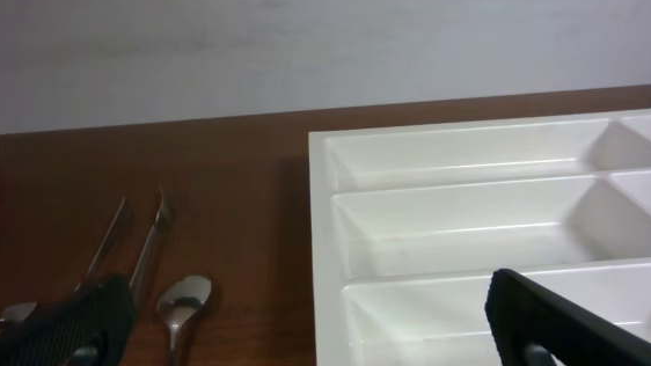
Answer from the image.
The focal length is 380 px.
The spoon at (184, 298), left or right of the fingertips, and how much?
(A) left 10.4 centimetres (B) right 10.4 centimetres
(A)
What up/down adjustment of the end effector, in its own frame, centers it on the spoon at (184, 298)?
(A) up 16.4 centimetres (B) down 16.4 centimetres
(B)
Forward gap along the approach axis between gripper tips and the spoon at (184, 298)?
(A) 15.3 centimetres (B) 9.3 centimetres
(A)
